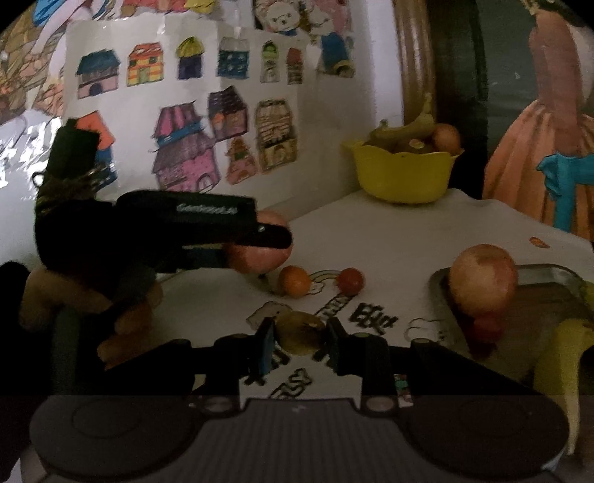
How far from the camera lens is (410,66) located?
1.423 ft

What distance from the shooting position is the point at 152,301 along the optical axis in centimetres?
15.9

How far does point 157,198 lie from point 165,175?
15.6 centimetres

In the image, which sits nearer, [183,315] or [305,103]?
[183,315]

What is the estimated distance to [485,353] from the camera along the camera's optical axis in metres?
0.161

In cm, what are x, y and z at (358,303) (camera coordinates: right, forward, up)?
(5.2, 23.6, -4.0)

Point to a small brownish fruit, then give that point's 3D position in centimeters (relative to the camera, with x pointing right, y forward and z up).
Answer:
(300,331), at (0.1, 13.0, -3.6)

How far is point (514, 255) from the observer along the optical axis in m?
0.277

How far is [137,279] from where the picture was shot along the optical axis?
152mm

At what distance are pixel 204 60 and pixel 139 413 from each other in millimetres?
328

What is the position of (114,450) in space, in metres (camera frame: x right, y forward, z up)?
(-0.034, 0.033, -0.036)

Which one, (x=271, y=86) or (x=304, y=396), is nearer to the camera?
(x=304, y=396)

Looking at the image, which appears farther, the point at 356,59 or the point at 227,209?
the point at 356,59

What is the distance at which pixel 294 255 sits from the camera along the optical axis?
31.9 centimetres

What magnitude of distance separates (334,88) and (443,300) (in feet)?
1.332

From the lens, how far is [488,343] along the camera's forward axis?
6.60 inches

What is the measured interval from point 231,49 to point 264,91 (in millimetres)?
78

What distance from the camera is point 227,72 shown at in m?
0.268
